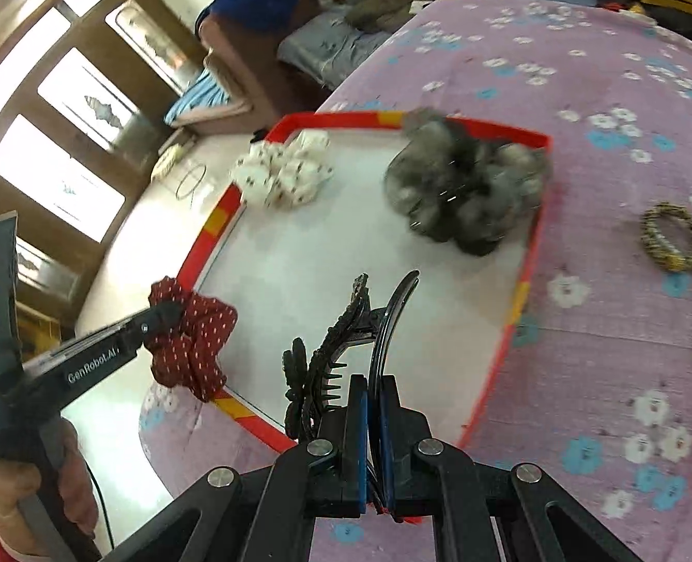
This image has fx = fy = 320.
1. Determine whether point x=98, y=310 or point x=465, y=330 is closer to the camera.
point x=465, y=330
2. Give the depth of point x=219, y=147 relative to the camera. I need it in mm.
approx. 2286 mm
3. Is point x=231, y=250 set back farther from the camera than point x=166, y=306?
yes
